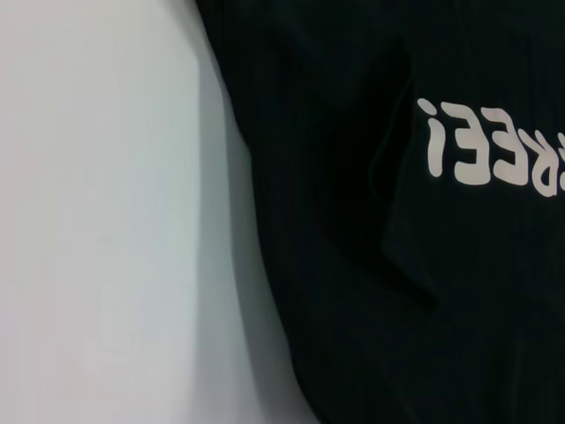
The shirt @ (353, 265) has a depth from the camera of 9.2 in.
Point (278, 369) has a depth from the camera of 8.2 in.
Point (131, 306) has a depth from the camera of 7.2 in.
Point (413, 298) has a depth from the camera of 9.8 in.
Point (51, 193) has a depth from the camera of 7.1 in.
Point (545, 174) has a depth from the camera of 14.2 in.
